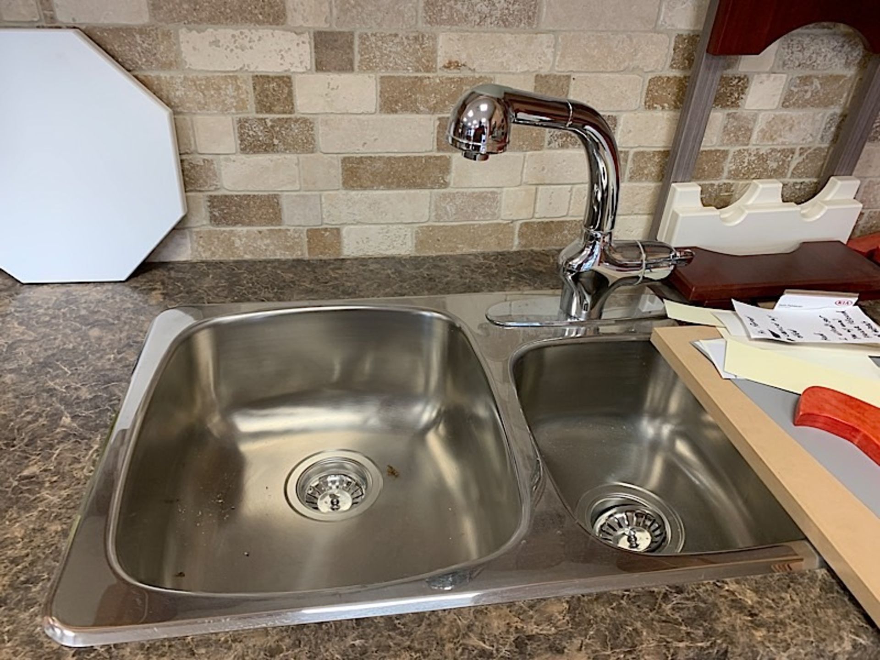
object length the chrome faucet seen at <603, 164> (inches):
10
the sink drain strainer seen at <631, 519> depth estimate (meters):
1.04
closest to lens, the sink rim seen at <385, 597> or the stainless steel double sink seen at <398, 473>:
sink rim
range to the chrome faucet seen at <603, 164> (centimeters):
103
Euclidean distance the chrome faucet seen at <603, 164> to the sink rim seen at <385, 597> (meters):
0.51
